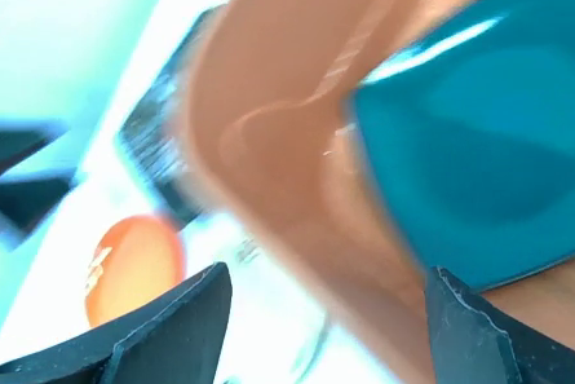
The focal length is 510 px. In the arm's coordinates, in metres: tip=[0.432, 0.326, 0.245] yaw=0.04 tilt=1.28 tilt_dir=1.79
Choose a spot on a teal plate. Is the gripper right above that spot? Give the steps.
Teal plate: at (529, 162)
Where the gripper would land: (508, 343)
Gap right in the image ≈ 0.032 m
Gap up in the image ≈ 0.102 m
Image right, in the arm's axes = (cos(yaw), sin(yaw)) = (cos(0.04), sin(0.04)) = (0.999, 0.040)
Image up, in the arm's axes = (-sin(yaw), cos(yaw)) = (-0.040, 0.999)
Move = gap right * image right + gap up * image up = 0.032 * (0.999, 0.040) + 0.102 * (-0.040, 0.999) = (0.028, 0.103) m
Goal = tip + move = (0.432, 0.326) + (0.028, 0.103) = (0.460, 0.429) m
Distance to move = sqrt(0.028^2 + 0.103^2) = 0.107 m
Lined up (within 0.02 m)? 0.107 >= 0.02, so no
